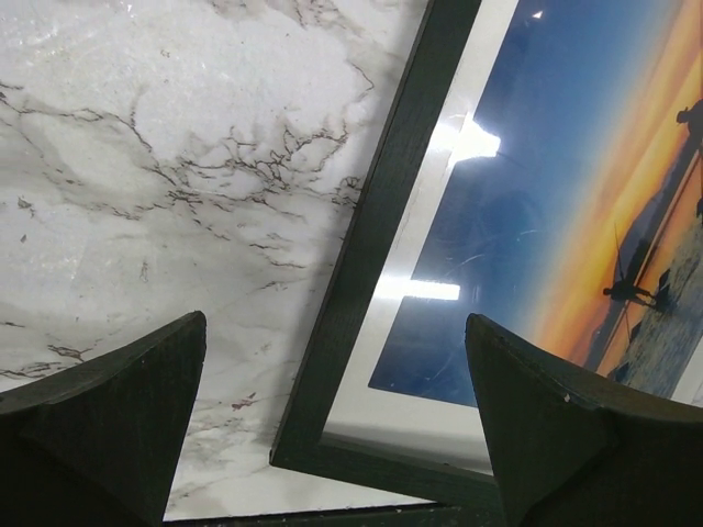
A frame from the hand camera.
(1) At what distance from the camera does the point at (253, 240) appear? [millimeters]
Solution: 212 mm
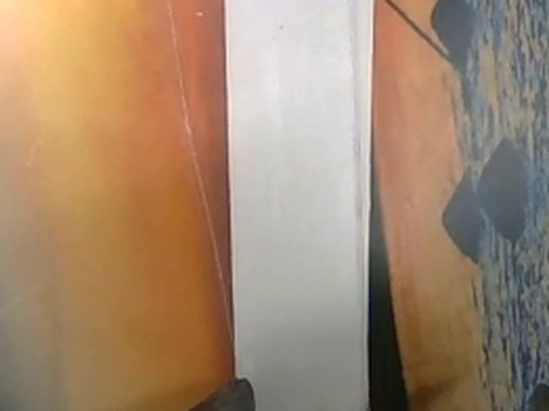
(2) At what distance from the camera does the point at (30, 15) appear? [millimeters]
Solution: 138 mm
